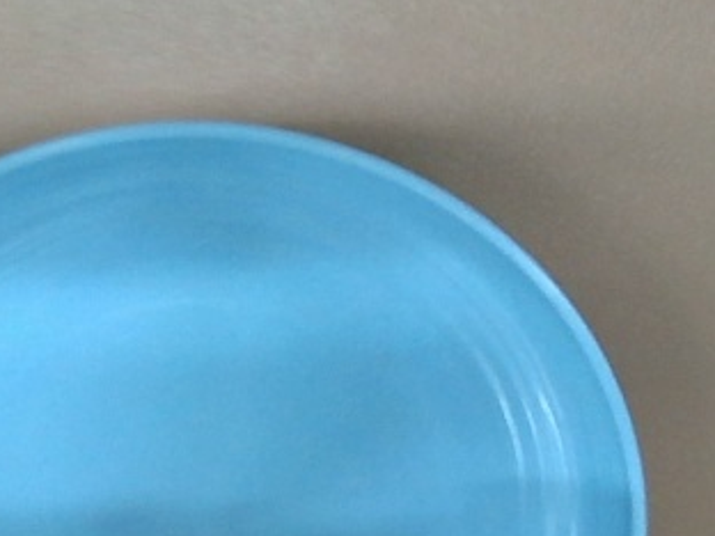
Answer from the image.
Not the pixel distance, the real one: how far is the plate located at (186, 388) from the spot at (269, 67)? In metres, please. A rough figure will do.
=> About 0.07 m.
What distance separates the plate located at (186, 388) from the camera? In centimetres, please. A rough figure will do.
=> The depth is 20 cm.
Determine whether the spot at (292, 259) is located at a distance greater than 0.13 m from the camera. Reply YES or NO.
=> YES
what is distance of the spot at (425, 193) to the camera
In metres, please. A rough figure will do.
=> Approximately 0.18 m.
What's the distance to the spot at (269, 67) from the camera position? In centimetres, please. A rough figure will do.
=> About 19 cm.
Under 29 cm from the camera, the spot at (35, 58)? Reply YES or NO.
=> YES
